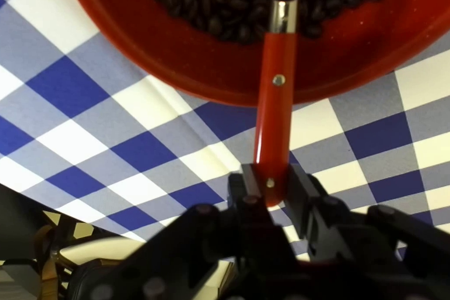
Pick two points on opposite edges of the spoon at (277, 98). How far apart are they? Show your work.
Physical size ~ 1.6 cm
Edges: (258, 97), (292, 100)
Size in the image = sqrt((292 - 258)**2 + (100 - 97)**2) = 34 px
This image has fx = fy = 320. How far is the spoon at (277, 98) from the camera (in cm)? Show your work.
Depth = focal length * physical size / size in the image = 320 * 1.6 / 34 = 15.1 cm
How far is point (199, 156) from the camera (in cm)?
28.6
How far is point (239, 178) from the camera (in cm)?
15.7
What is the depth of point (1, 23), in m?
0.191
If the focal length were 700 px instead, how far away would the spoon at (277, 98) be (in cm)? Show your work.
Depth = focal length * physical size / size in the image = 700 * 1.6 / 34 = 32.9 cm
